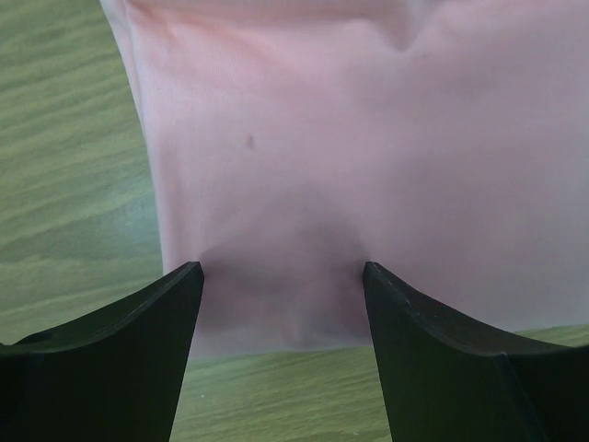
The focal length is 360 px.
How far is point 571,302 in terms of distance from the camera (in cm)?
17.9

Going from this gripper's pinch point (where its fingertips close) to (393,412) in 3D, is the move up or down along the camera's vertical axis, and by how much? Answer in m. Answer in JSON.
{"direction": "down", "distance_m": 0.038}

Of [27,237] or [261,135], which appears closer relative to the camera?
[261,135]

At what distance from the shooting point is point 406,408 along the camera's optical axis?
0.312 feet

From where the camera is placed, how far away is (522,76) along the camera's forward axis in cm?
15.5

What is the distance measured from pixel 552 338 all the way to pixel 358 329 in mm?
106

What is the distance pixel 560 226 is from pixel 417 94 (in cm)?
9.3

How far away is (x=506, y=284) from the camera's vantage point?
17.5 centimetres

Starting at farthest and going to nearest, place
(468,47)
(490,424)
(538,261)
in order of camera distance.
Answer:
(538,261)
(468,47)
(490,424)

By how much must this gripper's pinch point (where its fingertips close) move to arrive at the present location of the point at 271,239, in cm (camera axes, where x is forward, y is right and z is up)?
(1.6, -0.5, 1.2)

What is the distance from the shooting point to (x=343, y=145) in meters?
0.158

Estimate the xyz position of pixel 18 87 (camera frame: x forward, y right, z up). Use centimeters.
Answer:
(16.8, -13.1, 6.5)

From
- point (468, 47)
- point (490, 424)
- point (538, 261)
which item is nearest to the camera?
point (490, 424)

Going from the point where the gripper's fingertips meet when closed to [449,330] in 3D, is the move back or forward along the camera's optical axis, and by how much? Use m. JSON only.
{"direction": "back", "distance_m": 0.070}

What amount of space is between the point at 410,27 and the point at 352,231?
3.55 inches

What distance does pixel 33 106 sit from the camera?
170 mm

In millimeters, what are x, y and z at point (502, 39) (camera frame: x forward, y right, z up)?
(152, 88, 79)

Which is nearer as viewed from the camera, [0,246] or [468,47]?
[468,47]

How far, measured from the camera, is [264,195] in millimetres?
161

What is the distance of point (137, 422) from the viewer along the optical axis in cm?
9.1

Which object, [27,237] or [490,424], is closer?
[490,424]

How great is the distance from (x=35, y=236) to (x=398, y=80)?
192mm

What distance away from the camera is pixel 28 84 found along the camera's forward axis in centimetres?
16.8

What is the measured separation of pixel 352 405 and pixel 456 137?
0.494ft

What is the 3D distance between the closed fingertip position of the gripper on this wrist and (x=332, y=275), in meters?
0.032

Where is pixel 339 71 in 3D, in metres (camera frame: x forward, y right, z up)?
(0.152, 0.018, 0.065)

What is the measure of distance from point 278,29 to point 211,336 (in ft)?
0.479
